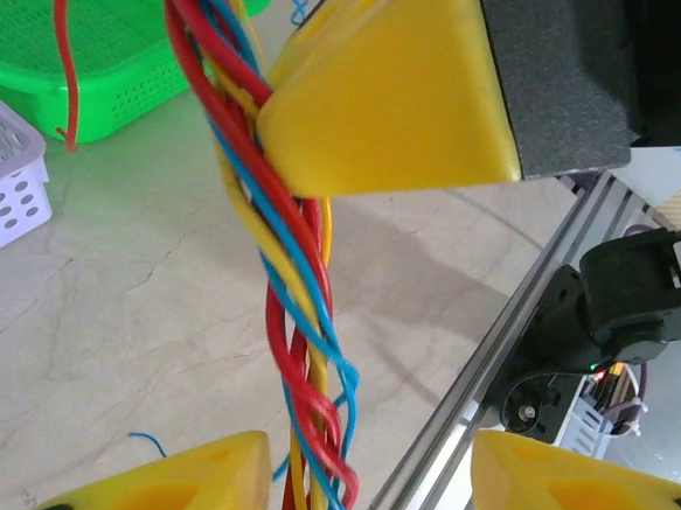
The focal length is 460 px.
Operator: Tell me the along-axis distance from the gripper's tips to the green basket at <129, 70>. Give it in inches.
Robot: 10.6 inches
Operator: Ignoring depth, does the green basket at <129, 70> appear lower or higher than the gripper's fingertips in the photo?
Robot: higher
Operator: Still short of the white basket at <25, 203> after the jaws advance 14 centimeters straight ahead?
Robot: yes
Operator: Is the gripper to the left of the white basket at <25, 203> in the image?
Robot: no
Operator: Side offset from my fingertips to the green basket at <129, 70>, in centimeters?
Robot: left: 16.1 centimeters
